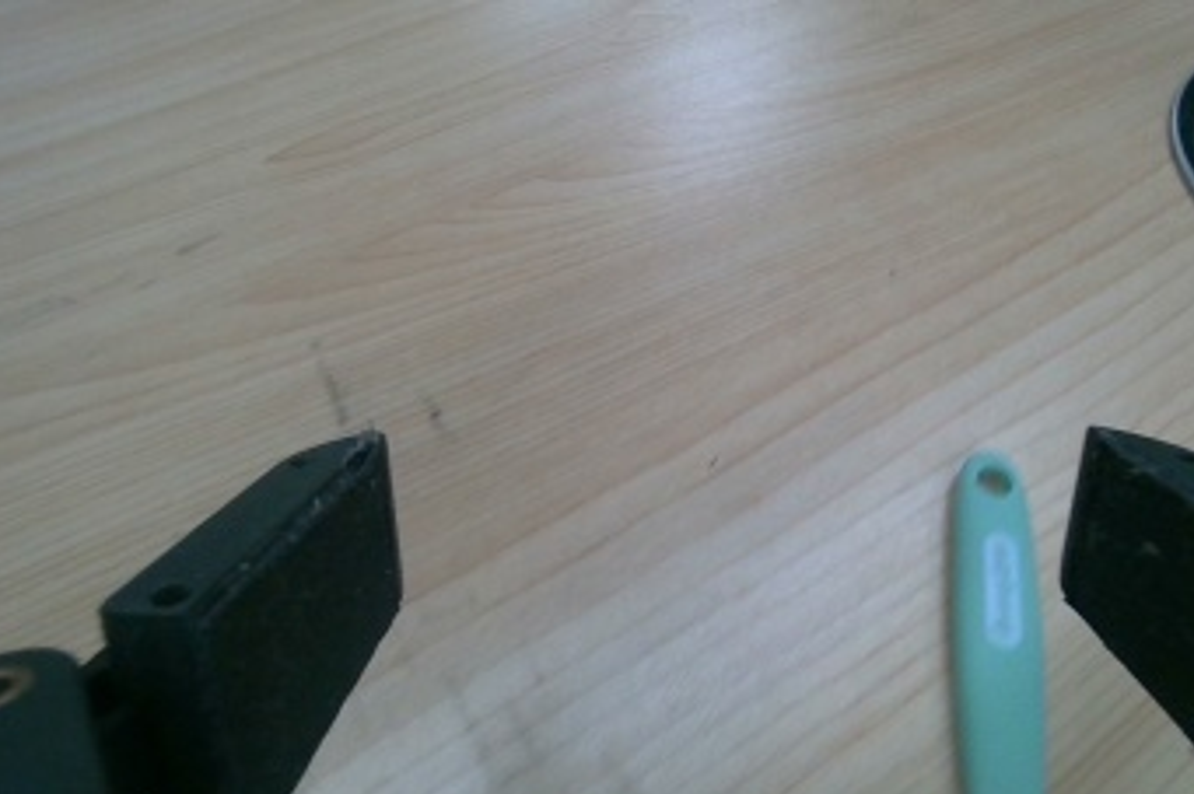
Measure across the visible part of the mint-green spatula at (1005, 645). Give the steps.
Real size ≈ 1.8 cm
Edges: (950, 647), (1041, 644)
Apparent size = √((1041 - 950)² + (647 - 644)²) = 91 px
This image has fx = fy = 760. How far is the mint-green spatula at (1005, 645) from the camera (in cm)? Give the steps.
Depth = focal length · real size / apparent size = 760 · 1.8 / 91 = 15.0 cm
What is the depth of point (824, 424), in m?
0.190
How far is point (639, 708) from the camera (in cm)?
15.5
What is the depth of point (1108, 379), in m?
0.197
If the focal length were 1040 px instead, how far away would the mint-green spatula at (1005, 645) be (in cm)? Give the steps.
Depth = focal length · real size / apparent size = 1040 · 1.8 / 91 = 20.6 cm
